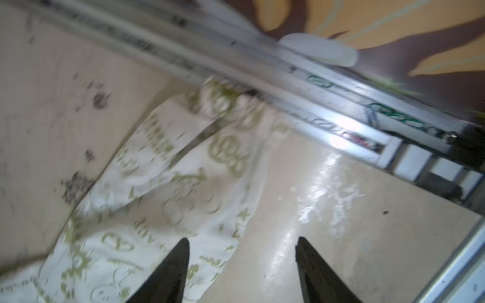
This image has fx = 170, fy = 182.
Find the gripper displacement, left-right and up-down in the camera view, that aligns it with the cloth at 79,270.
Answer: 0.195 metres to the left and 0.123 metres down in the gripper frame.
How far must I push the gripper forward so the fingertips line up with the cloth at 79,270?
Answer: 0.058 metres from the fingertips.
